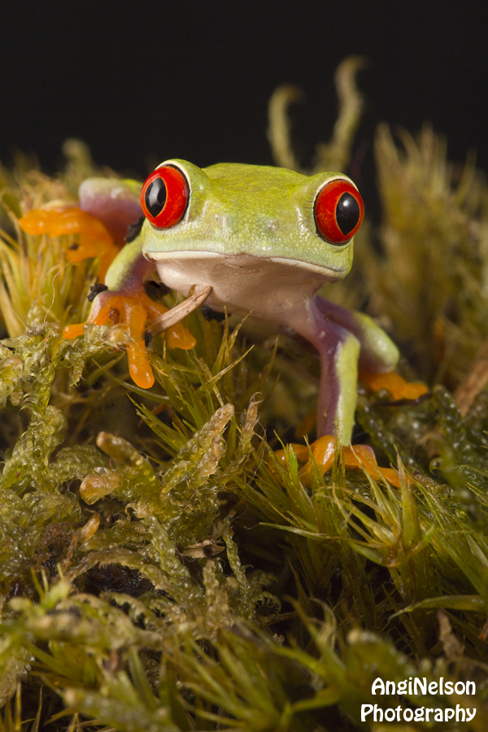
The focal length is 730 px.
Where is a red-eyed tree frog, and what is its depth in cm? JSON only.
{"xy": [246, 264], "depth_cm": 6.5}
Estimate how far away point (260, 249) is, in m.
0.063
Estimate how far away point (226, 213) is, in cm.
6.4
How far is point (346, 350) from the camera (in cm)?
7.8
